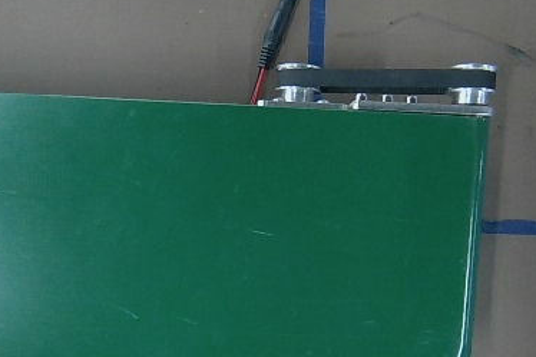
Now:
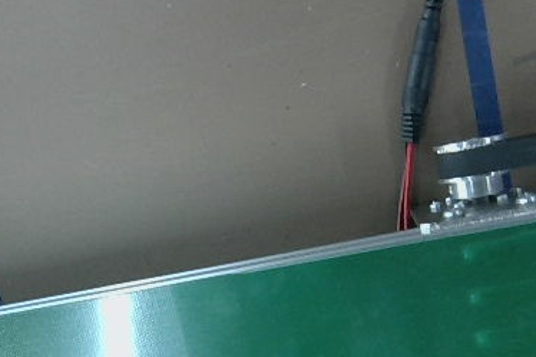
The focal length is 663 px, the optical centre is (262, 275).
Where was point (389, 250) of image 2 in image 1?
[236, 109]
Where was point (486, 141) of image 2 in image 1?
[310, 66]
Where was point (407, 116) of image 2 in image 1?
[265, 49]
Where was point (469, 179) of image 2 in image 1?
[294, 89]
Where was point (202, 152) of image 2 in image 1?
[121, 38]
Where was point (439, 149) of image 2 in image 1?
[280, 66]
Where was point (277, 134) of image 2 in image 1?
[176, 39]
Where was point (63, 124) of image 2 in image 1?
out of view
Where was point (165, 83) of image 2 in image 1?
out of view
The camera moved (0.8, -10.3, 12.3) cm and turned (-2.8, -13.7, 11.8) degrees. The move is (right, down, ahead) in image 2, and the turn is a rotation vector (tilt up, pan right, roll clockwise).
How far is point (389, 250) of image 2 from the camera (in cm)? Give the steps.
Match in image 1: (236, 109)
Lens distortion: small
With the camera's turn undone = (236, 109) rotated by (2.8, 13.7, -11.8) degrees = (358, 64)
Parallax in y = 64 − 250 = -186 px
Pixels from centre = 64 − 275 = -211 px
Depth = (focal length × move down − pixels from centre × move ahead) / parallax = (663 × (-10.3) − (-211) × 12.3) / (-186) = (-6828.9 − (-2595.3)) / (-186) = -4233.6 / (-186) = 22.8 cm
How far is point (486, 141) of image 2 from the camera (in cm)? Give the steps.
Match in image 1: (310, 66)
Lens distortion: small
With the camera's turn undone = (310, 66) rotated by (2.8, 13.7, -11.8) degrees = (426, -2)
Parallax in y = -2 − 141 = -143 px
Pixels from centre = -2 − 275 = -277 px
Depth = (focal length × move down − pixels from centre × move ahead) / parallax = (663 × (-10.3) − (-277) × 12.3) / (-143) = (-6828.9 − (-3407.1)) / (-143) = -3421.8 / (-143) = 23.9 cm
